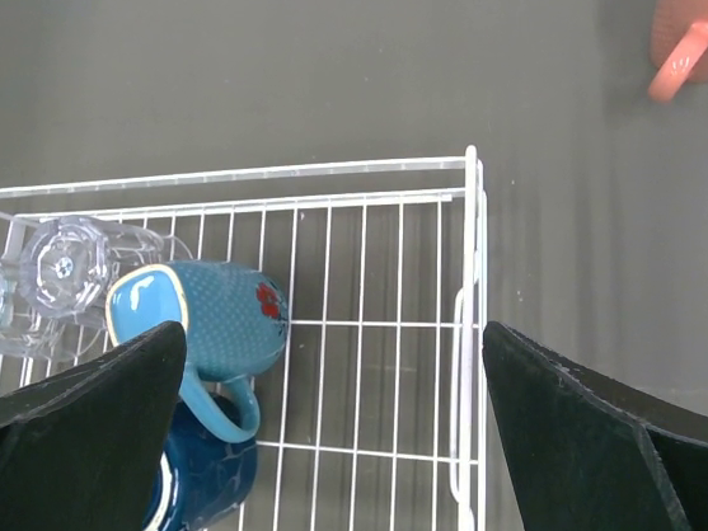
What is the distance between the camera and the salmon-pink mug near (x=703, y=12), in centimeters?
27.7 cm.
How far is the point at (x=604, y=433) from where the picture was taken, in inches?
3.2 in.
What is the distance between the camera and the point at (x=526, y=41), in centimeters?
39.2 cm.
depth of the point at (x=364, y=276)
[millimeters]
391 mm.
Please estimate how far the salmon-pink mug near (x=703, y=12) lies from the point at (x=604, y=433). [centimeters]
30.0 cm.
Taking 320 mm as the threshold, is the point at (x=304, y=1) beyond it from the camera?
Yes.
